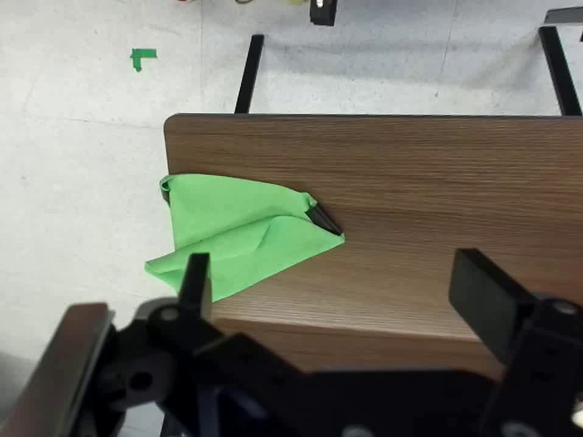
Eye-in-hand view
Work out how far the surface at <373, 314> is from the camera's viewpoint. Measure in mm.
roughly 596 mm

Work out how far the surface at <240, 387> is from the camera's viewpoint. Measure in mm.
roughly 81 mm

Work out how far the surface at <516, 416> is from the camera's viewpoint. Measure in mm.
roughly 75 mm

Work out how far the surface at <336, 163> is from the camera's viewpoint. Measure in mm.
roughly 523 mm

